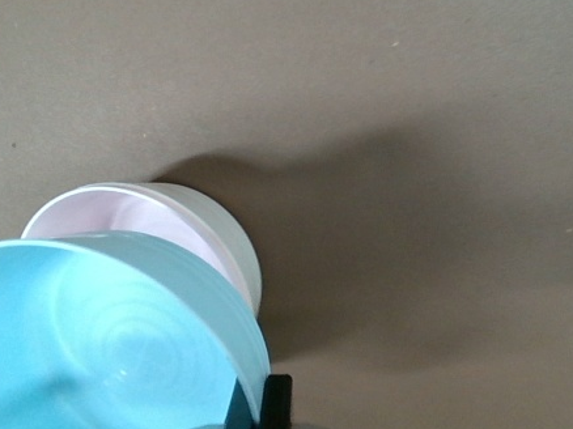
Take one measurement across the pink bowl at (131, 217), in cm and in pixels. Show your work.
Physical span ≈ 9.5 cm
Edges: (57, 197), (257, 263)
Span in pixels = √((257 - 57)² + (263 - 197)²) = 211 px
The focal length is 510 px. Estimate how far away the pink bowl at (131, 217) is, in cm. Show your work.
Distance from the camera = focal length × physical span / span in pixels = 510 × 9.5 / 211 = 23.0 cm
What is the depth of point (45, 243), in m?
0.138
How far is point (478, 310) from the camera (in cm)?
23.9
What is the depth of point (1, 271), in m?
0.167
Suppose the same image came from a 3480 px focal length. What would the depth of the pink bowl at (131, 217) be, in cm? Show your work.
Distance from the camera = focal length × physical span / span in pixels = 3480 × 9.5 / 211 = 156.7 cm
